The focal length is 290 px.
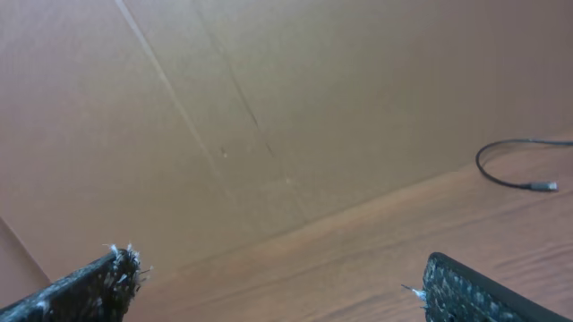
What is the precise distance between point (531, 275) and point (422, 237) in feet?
0.46

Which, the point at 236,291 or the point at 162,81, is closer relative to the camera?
the point at 236,291

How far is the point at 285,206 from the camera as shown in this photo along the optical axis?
2.129 feet

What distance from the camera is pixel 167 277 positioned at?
30.23 inches

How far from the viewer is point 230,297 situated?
53.9 centimetres

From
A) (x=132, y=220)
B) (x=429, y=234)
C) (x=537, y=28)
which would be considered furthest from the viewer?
(x=132, y=220)

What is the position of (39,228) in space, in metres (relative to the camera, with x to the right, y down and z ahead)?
(-0.683, 0.193, 0.804)

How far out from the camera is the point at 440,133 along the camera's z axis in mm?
546

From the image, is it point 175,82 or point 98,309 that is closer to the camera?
point 98,309

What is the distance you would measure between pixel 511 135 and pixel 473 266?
0.31m

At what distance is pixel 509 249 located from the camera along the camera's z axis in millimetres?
339

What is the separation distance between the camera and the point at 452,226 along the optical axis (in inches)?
16.52

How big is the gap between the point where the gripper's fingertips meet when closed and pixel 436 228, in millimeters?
416

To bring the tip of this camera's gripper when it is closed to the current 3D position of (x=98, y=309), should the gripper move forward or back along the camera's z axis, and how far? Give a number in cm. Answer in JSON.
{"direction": "back", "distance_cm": 2.0}

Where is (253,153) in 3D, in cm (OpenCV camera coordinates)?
(-6.5, -1.3, 62.6)

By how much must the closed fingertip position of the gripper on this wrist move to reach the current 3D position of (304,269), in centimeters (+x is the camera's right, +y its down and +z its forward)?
(3.6, 15.7, 41.0)

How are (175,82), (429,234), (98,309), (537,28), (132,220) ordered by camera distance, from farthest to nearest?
1. (132,220)
2. (175,82)
3. (537,28)
4. (429,234)
5. (98,309)

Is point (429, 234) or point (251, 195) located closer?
point (429, 234)

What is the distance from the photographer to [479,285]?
7.2 cm

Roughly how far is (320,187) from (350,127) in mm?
142

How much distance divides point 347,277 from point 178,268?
0.51 m

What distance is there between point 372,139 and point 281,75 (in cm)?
21.8

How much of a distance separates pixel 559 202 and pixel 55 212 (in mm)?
1053

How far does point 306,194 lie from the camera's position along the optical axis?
0.63m

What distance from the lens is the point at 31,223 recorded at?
80.2cm

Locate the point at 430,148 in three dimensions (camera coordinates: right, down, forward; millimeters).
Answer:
(281, -20, 557)

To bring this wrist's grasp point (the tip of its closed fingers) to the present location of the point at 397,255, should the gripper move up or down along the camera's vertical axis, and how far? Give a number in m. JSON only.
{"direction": "down", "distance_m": 0.106}
